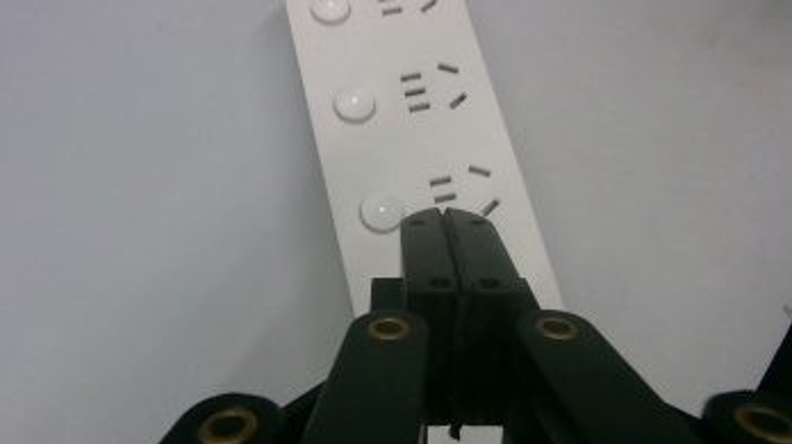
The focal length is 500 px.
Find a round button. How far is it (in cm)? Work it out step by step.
Location: (381, 212)
Endpoints: (369, 229), (392, 195)
Size in the image = √((392 - 369)² + (229 - 195)²) = 41 px
Real size ≈ 1.4 cm
Distance from the camera = focal length · real size / size in the image = 500 · 1.4 / 41 = 17.1 cm
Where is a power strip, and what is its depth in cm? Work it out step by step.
Location: (415, 126)
Endpoints: (325, 177), (506, 133)
Size in the image = √((506 - 325)² + (177 - 133)²) = 186 px
Real size ≈ 6.7 cm
Distance from the camera = focal length · real size / size in the image = 500 · 6.7 / 186 = 18.0 cm
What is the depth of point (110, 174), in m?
0.20
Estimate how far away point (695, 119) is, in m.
0.22
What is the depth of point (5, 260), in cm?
19.1
